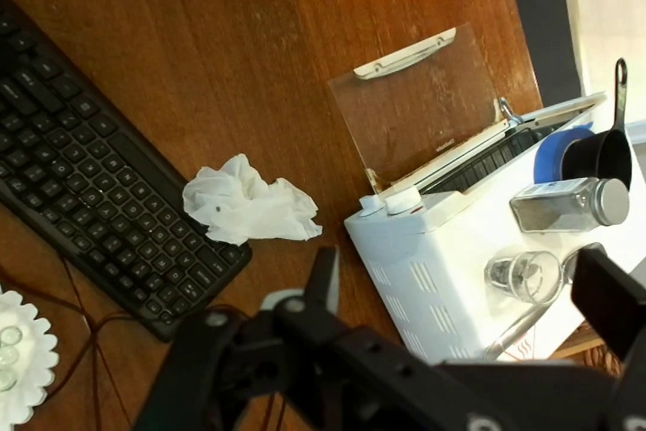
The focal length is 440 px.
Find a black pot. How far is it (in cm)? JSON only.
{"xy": [598, 156], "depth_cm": 45.0}
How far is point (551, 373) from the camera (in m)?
0.09
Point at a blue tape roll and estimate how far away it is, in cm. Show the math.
Location: (550, 151)
Edges: (535, 182), (575, 127)
Apparent span = √((575 - 535)² + (182 - 127)²) = 68 px
Real span ≈ 7.7 cm
Distance from the camera = focal length × real span / apparent span = 440 × 7.7 / 68 = 49.8 cm
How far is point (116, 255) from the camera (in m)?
0.45
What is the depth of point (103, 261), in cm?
44.7
